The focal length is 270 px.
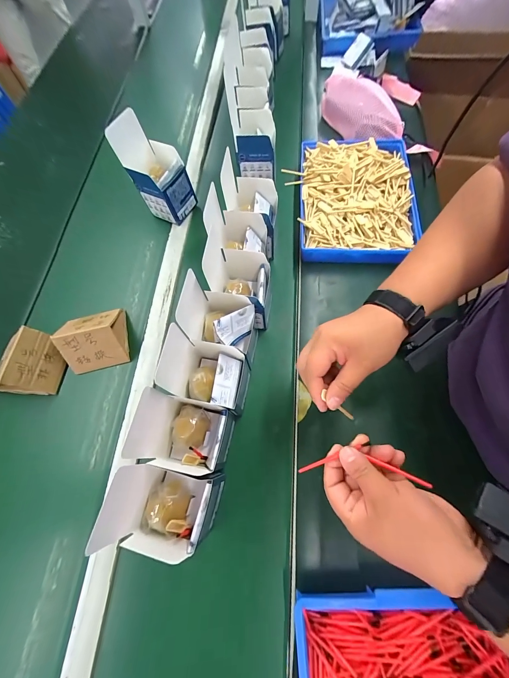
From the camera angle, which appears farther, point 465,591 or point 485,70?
point 485,70

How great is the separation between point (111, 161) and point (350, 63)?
0.769 m

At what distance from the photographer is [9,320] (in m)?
0.580

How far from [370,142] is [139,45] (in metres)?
1.013

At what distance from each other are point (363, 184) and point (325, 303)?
26.8 centimetres

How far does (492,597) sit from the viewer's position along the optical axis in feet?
0.635

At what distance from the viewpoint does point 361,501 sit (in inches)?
10.49

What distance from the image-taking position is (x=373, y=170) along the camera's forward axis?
1.873 feet

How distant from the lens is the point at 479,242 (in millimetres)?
290

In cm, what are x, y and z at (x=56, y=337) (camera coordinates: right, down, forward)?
(-33.2, -0.3, 46.6)

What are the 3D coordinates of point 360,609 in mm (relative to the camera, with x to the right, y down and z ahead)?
(127, 326, 325)

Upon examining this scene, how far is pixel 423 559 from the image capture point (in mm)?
222

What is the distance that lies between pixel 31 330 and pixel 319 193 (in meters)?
0.606

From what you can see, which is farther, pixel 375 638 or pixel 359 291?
pixel 359 291

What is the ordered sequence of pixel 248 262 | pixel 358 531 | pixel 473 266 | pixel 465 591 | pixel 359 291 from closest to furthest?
pixel 465 591
pixel 358 531
pixel 473 266
pixel 248 262
pixel 359 291

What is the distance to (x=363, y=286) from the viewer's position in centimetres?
54.0

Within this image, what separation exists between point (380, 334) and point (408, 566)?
20.9cm

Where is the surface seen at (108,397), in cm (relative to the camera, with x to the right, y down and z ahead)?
(-26.3, 10.5, 49.9)

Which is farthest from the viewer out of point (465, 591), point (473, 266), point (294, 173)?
point (294, 173)

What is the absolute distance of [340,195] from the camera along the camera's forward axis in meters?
0.567

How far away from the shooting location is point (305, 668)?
317mm

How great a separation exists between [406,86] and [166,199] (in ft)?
2.393
